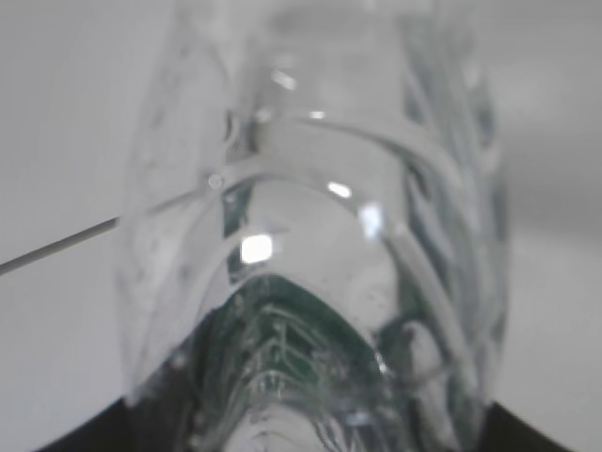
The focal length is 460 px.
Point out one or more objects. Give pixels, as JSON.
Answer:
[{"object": "bottle", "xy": [320, 236]}]

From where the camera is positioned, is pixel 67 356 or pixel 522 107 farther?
pixel 67 356

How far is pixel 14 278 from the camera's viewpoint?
13.38 inches

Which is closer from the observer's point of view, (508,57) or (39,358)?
(508,57)

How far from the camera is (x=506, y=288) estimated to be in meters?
0.301

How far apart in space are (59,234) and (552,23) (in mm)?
342

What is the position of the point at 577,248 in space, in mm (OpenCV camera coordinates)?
(148, 20, 251)

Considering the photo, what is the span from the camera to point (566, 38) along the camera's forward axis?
0.214m

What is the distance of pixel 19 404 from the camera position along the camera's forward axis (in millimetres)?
357

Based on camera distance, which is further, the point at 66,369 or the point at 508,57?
the point at 66,369

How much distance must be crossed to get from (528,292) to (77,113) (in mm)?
333

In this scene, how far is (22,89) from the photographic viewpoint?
32.0cm

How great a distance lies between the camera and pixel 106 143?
0.359 m

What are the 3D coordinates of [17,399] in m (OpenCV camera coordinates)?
(-0.217, 0.145, 0.357)

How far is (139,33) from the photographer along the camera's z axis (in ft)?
1.180

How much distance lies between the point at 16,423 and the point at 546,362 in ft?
1.268

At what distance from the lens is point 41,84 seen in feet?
1.071
